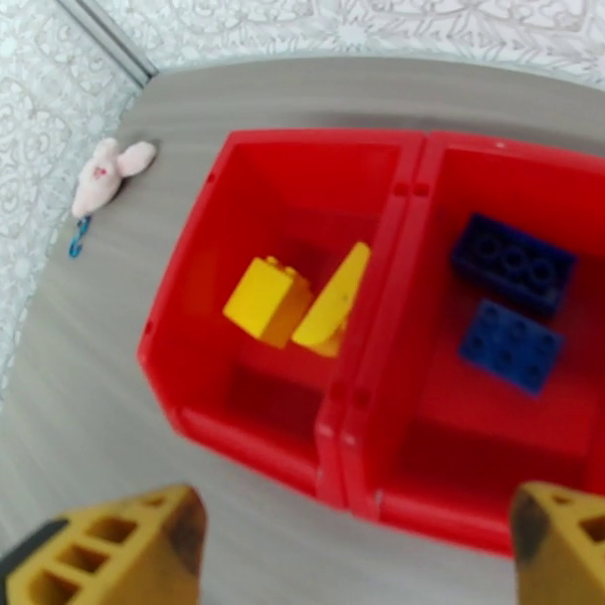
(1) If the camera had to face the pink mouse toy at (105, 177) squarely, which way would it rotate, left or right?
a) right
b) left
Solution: b) left
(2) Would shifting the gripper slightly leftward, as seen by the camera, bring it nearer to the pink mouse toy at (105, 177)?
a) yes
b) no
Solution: a) yes
